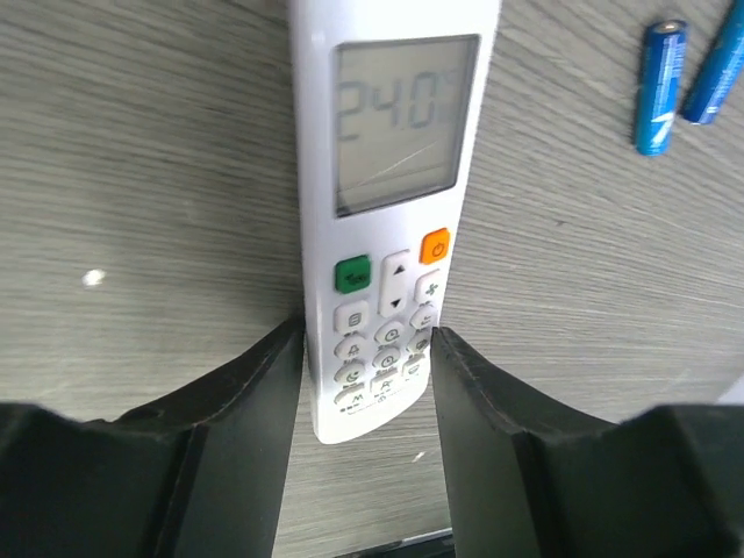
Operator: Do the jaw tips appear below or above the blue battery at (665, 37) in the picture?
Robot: below
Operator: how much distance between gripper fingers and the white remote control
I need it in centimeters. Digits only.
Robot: 8.5
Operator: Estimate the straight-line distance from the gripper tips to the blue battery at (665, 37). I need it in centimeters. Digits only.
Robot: 12.8
